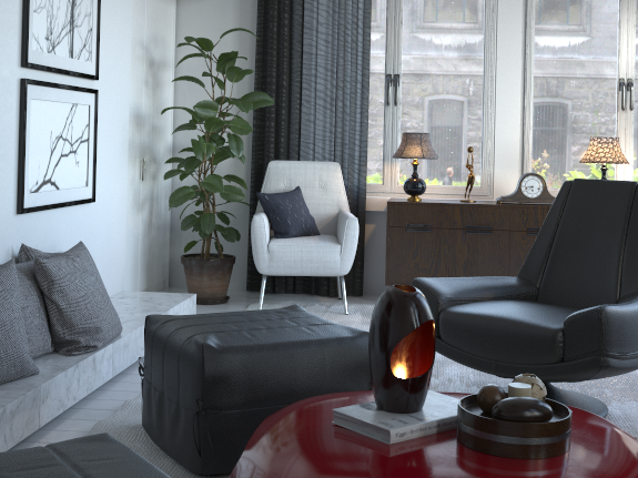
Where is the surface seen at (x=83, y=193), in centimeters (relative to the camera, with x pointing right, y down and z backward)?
(-106, -21, -447)

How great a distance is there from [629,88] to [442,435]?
415cm

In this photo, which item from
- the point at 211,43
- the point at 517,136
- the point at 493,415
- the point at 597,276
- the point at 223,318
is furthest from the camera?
the point at 517,136

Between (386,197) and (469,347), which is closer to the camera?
(469,347)

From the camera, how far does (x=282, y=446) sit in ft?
7.08

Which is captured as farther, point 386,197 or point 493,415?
point 386,197

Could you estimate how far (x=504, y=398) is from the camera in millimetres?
2163

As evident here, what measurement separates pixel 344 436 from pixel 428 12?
14.0ft

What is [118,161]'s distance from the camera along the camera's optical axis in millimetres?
4950

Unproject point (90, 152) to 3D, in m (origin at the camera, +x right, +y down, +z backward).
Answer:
(-1.04, -0.40, -4.52)

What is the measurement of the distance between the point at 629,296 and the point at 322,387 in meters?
1.28

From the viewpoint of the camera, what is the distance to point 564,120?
594 cm

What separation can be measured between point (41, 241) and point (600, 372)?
7.46 feet

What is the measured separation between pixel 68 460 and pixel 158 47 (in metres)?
4.36

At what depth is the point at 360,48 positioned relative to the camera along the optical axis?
19.5 ft

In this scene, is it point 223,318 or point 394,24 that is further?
point 394,24

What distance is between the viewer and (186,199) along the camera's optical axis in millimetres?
5451

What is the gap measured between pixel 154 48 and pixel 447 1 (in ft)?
5.95

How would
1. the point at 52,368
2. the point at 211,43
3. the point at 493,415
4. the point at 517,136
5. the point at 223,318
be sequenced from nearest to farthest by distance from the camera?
the point at 493,415, the point at 223,318, the point at 52,368, the point at 211,43, the point at 517,136

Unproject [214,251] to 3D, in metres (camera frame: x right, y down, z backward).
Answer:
(-0.66, 0.07, -6.28)

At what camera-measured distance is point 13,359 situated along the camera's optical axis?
3.22 meters

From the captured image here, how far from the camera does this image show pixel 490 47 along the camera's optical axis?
593cm

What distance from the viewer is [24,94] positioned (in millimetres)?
3786
